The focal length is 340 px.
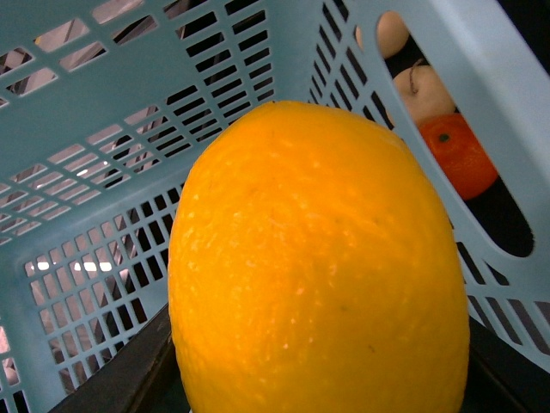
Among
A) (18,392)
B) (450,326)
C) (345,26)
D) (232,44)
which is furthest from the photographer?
(18,392)

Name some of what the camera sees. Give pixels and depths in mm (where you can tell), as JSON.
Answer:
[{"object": "lemon", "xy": [318, 267], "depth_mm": 57}, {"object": "orange", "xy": [460, 155]}]

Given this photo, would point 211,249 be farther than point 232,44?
No

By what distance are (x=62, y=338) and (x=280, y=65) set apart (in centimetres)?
30.0

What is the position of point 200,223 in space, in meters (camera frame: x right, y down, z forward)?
(-0.014, 0.002, 0.064)

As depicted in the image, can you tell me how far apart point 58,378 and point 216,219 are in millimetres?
327

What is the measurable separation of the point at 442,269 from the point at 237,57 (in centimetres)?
20.3

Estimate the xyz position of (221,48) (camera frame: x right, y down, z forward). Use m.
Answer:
(-0.033, -0.099, 0.209)

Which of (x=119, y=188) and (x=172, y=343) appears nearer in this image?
(x=172, y=343)

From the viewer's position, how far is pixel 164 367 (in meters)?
0.07

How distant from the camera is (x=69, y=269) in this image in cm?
31.6

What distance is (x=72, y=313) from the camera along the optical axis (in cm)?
31.2

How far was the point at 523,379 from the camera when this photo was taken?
0.06 m

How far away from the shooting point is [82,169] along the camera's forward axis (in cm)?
25.6

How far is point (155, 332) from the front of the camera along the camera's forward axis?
7.3 cm

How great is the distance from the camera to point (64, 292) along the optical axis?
31.3 cm

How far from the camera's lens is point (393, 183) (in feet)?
0.20

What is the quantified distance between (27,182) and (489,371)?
28.4 cm
